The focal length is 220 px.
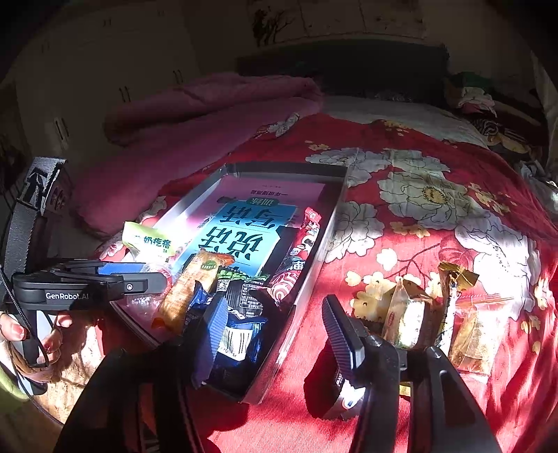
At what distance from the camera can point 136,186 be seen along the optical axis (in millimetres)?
357

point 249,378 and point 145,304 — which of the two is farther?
point 145,304

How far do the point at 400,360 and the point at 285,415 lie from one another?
0.097m

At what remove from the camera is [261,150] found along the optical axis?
0.454 meters

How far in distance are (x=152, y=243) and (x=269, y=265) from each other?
14.8 centimetres

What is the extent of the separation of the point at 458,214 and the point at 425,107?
1.404 metres

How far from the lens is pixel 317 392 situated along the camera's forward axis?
0.122 m

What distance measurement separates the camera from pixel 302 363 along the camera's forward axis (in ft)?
0.464

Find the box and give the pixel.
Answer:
(314,255)

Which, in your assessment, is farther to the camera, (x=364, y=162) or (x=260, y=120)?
(x=260, y=120)

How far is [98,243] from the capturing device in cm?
35.4

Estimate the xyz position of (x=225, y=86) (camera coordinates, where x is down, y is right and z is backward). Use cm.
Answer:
(-63.3, -20.5, -67.0)

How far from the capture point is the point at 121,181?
1.117 ft

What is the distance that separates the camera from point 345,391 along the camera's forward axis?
10.7 cm

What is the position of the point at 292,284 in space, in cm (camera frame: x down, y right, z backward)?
(3.1, 1.2, -16.3)

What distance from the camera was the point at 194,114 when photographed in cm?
64.0

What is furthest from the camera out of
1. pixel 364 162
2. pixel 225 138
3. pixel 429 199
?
pixel 225 138

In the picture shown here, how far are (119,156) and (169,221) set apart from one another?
1.020ft
